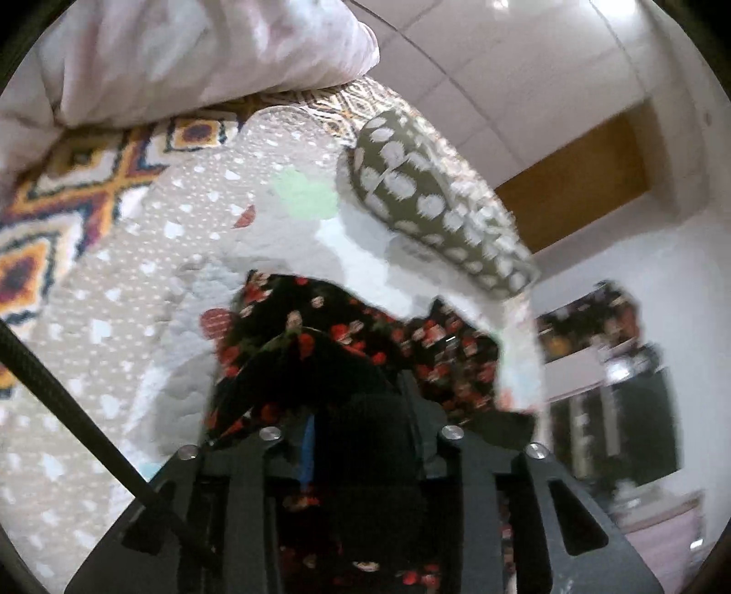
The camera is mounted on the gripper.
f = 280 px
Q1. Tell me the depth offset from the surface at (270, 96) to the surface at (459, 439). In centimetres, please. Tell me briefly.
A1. -26.8 cm.

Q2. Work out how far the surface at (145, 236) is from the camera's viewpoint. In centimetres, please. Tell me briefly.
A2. The surface at (145, 236) sits about 15.8 cm away.

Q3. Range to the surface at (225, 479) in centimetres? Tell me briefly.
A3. Somewhere near 6.2 cm.

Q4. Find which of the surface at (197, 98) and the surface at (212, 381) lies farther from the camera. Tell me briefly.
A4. The surface at (197, 98) lies farther out.

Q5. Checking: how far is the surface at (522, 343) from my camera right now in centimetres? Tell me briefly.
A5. Looks like 63.1 cm.

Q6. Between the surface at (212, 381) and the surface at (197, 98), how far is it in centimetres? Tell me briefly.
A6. Approximately 27.8 cm.

